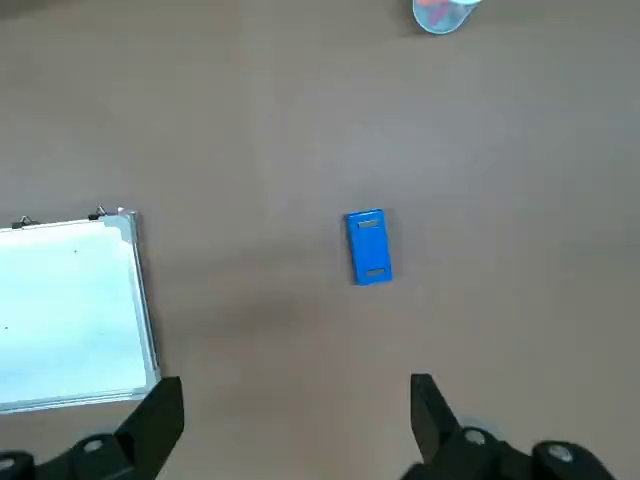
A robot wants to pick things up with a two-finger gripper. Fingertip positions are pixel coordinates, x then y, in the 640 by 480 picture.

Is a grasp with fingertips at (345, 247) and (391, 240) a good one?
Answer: Yes

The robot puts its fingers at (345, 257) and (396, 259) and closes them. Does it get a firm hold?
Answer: Yes

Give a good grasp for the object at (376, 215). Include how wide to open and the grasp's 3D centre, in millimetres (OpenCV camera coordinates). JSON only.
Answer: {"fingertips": [[344, 250], [392, 242]], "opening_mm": 74, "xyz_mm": [72, 7, 591]}

